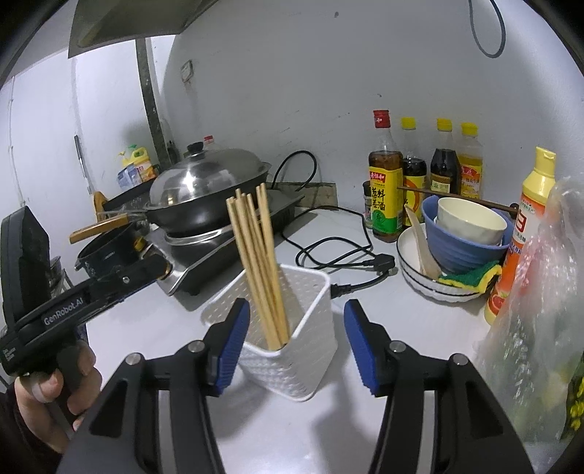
- What depth does the camera see the chopsticks at (259,255) at?
- about 0.236 metres
- Distance of the worktop at (365,419) relative to the lidded wok at (204,193)?
- about 0.433 metres
- How far is the lidded wok at (204,193) from me, looking through this camera?
- about 0.393 metres
- In this image, is the sponge at (471,275) over 0.1 metres away from the camera?
- yes
- Need the closer of the worktop at (365,419) and the blue bowl at (460,244) to the camera.
- the worktop
- Is point (326,66) at less than 0.2 metres from the camera?
- no
- What's the depth of point (434,144) in this frame?
- about 0.374 metres
- Who is nearer to the camera, the plate at (419,280) or point (335,133)?
- the plate at (419,280)
